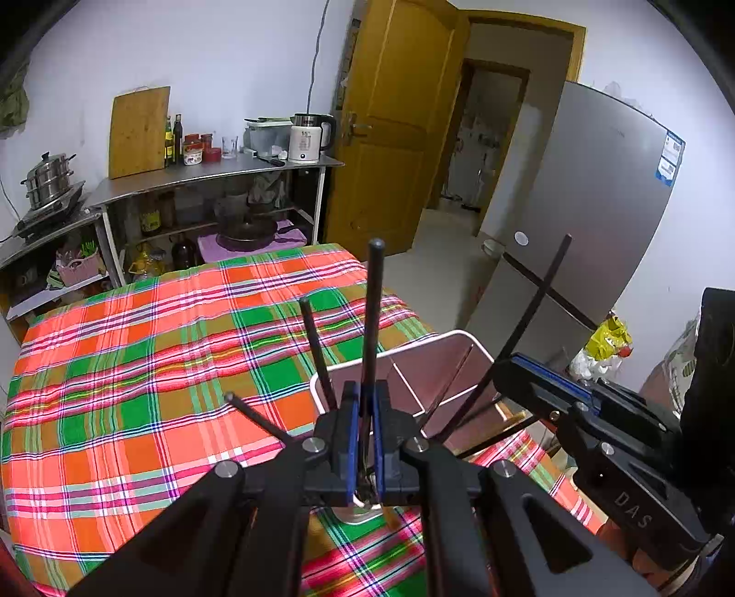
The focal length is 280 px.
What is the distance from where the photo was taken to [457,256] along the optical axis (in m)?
2.302

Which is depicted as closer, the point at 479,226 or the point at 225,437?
the point at 225,437

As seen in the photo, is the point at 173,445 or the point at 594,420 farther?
the point at 173,445

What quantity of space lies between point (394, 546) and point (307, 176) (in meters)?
1.574

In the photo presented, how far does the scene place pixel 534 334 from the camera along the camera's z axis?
0.962m

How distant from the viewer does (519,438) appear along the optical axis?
0.306m

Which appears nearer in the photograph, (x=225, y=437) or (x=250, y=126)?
(x=225, y=437)

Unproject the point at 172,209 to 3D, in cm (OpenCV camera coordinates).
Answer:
(-94.3, -52.8, 109.5)

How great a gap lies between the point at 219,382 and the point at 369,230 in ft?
5.229

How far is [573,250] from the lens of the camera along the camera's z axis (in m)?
0.754

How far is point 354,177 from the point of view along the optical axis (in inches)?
55.30

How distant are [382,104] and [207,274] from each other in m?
1.322

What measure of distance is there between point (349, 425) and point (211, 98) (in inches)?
62.31

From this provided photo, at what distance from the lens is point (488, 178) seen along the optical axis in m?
3.267

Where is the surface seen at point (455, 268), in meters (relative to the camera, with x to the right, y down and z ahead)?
(0.725, -0.375, 2.134)

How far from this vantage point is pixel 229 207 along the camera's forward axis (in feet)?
4.168

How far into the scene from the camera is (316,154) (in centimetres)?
110.4

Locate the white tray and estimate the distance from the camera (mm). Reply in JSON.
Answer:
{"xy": [452, 339], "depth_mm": 237}

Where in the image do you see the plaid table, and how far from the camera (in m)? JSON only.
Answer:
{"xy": [138, 367], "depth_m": 0.278}
